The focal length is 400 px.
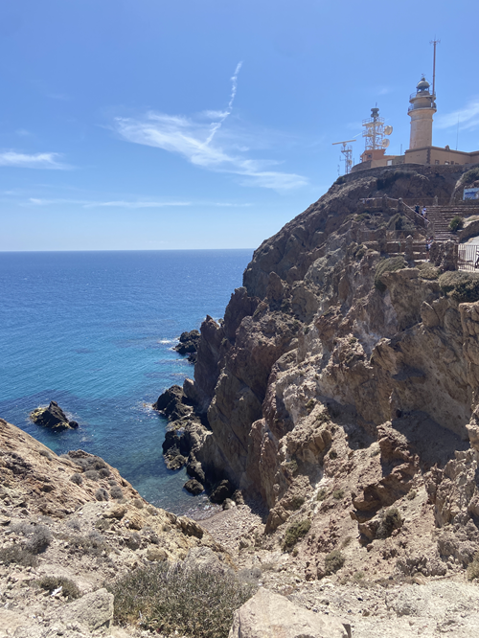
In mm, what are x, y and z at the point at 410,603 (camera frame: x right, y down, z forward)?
(3936, 6559, 9320)

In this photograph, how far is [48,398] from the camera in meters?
52.0

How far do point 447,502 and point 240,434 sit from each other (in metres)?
24.5

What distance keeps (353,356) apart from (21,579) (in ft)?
61.4

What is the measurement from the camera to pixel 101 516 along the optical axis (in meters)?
14.3

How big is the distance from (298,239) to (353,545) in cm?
4033

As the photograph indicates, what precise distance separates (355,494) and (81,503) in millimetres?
11104

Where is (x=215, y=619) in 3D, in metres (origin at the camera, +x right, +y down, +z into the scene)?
(-0.53, 6.57, 8.86)

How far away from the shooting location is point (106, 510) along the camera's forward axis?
584 inches

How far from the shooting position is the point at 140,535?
14.2m

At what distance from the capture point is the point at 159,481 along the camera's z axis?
3634cm

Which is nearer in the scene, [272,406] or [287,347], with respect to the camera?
[272,406]

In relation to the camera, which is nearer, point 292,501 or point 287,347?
point 292,501

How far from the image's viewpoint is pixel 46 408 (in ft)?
156

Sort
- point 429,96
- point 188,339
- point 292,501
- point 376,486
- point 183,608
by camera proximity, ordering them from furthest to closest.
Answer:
point 188,339 → point 429,96 → point 292,501 → point 376,486 → point 183,608

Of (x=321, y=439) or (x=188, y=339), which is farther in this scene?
(x=188, y=339)

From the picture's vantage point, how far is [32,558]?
34.7ft

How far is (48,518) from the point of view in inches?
520

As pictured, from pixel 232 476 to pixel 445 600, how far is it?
90.1 feet

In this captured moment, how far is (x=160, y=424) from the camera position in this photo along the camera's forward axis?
1843 inches

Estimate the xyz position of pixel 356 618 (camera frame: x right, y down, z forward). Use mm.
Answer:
(2712, 6919, 9359)

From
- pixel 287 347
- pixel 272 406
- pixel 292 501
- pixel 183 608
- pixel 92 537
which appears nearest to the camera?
pixel 183 608

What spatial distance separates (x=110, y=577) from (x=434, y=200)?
43.5 m
